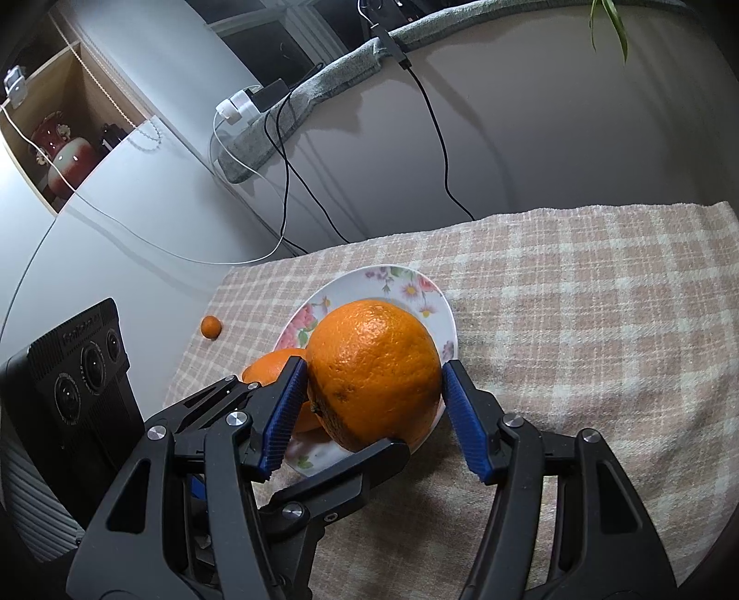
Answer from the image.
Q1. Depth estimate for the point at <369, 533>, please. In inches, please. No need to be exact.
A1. approx. 5 inches

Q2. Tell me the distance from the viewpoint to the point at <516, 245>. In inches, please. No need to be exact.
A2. approx. 9 inches

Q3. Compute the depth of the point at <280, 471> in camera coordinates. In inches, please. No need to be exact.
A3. approx. 8 inches

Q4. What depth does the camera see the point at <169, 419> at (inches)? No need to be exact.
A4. approx. 5 inches

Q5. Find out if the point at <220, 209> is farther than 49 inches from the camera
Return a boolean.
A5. false

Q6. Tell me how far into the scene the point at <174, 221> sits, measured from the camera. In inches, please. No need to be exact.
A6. approx. 19 inches

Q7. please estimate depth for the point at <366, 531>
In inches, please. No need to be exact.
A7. approx. 6 inches

